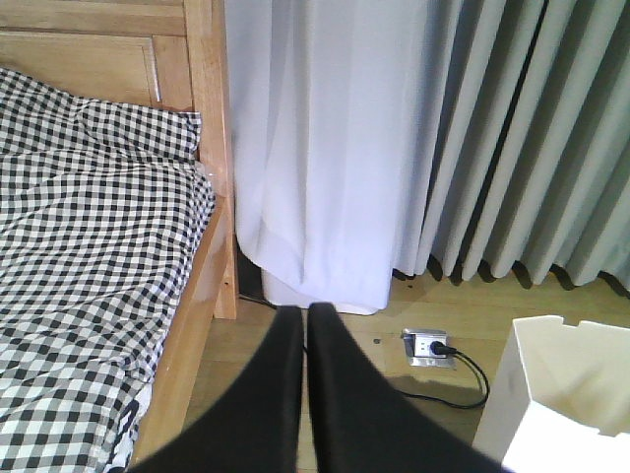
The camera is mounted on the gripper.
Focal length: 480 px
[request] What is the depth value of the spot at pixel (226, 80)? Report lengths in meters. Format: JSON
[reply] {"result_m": 1.020}
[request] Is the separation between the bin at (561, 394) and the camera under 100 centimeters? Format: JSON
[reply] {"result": true}
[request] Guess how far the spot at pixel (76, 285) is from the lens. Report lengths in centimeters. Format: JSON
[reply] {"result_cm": 68.4}
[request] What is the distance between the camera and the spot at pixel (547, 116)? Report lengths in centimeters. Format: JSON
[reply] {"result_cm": 122.0}
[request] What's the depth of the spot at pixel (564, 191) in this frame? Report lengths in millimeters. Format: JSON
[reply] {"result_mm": 1328}
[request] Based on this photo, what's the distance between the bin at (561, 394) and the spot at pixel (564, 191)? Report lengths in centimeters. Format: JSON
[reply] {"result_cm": 67.7}
